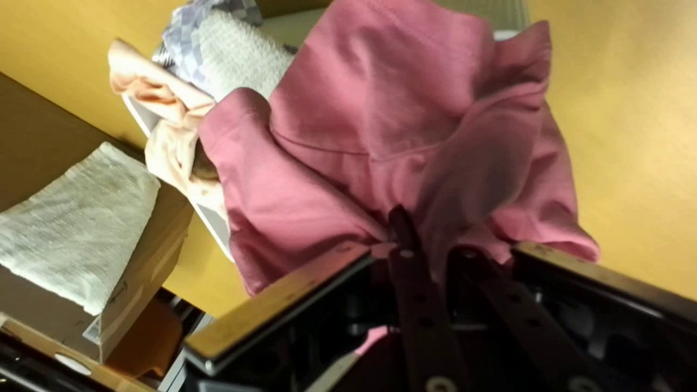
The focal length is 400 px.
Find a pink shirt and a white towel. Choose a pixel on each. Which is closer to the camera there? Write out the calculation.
Pink shirt: pixel (403, 120), depth ≈ 16.3 cm
White towel: pixel (71, 232), depth ≈ 58.5 cm
Depths: 16.3 < 58.5
Closer to the camera: pink shirt
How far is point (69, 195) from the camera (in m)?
0.62
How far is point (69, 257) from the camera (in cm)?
56.4
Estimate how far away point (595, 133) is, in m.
0.44
